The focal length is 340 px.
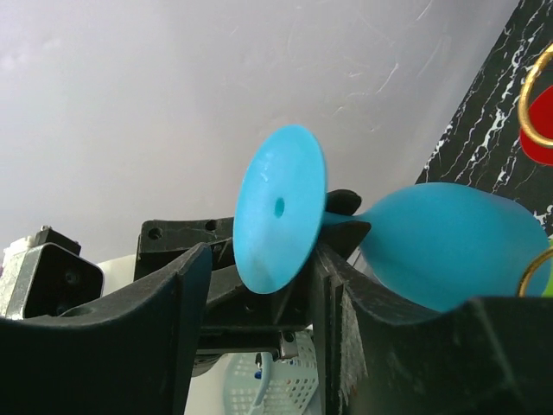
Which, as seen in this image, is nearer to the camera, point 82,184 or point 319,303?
point 319,303

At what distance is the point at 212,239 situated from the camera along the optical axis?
0.192 meters

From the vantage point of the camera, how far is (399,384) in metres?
0.056

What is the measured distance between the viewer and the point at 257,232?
162 millimetres

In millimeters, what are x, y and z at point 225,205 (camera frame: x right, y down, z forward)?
(-102, -11, 665)

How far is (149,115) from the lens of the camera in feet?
1.825

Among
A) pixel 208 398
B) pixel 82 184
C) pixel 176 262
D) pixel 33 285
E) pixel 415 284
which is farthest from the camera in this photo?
pixel 208 398

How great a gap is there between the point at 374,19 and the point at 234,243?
535mm

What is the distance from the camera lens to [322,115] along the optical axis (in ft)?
2.017

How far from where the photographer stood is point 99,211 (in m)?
0.620

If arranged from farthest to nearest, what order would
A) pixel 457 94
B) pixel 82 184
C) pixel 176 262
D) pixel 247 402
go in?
pixel 247 402 → pixel 457 94 → pixel 82 184 → pixel 176 262

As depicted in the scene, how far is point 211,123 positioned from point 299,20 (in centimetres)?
21.6

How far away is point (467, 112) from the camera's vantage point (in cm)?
60.4

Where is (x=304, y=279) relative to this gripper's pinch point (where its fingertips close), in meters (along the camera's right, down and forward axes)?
(0.023, 0.020, 0.030)

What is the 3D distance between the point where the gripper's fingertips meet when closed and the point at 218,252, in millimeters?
48

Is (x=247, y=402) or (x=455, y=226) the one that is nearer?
(x=455, y=226)

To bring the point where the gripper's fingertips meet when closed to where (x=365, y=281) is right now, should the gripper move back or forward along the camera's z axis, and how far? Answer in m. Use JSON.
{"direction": "back", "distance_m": 0.052}

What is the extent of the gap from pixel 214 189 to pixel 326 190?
1.778 ft

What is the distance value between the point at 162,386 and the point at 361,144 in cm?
63.5

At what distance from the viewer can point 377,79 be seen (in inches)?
23.73

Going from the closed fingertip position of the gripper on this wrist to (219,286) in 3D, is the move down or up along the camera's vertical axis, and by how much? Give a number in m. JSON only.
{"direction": "down", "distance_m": 0.021}

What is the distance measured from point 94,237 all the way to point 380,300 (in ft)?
2.212

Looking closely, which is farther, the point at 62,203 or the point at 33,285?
the point at 62,203

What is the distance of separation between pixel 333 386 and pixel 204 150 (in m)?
0.553

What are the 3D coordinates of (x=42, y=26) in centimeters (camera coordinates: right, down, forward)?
(-32.8, -25.8, 47.1)

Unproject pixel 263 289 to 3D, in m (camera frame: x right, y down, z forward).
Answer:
(-0.006, 0.033, 0.144)

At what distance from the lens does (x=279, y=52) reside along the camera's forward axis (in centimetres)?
54.8
